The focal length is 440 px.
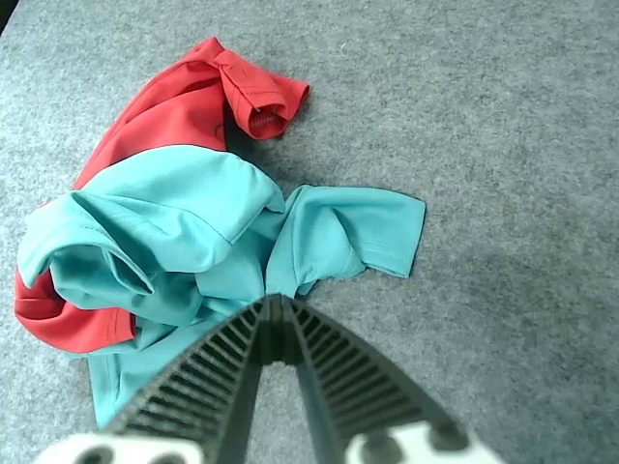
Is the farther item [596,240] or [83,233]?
[596,240]

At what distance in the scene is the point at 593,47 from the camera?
320 mm

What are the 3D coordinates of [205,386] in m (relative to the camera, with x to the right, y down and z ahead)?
(-0.022, 0.033, 0.093)

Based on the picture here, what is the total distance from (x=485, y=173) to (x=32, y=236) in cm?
28.3

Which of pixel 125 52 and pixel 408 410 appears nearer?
pixel 408 410

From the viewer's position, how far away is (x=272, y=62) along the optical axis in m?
0.376

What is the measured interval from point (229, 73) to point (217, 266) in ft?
0.432

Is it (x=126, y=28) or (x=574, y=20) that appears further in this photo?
(x=126, y=28)

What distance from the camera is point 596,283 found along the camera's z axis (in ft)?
0.882

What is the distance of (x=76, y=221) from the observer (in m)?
0.220

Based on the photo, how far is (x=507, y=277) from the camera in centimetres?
28.0

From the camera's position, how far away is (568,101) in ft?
1.019

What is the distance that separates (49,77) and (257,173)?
11.92 inches

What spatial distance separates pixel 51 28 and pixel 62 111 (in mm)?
112

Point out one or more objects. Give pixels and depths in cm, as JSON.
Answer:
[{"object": "crumpled teal shirt", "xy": [185, 243], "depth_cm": 23.7}, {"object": "red shirt", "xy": [185, 101], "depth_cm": 28.8}]

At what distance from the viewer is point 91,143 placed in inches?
15.24

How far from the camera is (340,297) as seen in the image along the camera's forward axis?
297 millimetres

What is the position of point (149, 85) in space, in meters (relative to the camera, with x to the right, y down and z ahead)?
(-0.109, -0.101, 0.300)
